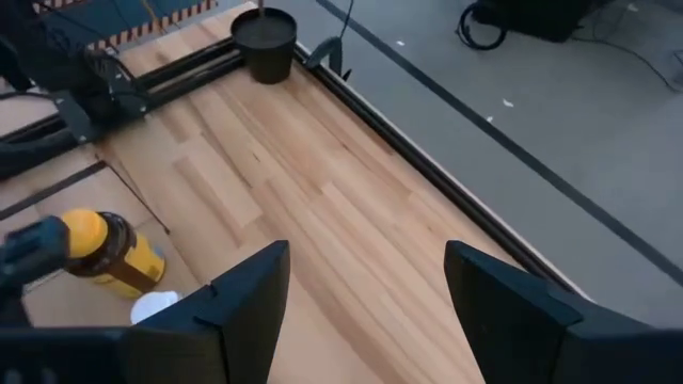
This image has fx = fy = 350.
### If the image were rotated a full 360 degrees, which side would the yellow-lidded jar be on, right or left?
left

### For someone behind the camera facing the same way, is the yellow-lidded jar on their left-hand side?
yes

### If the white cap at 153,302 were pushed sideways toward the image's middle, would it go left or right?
right

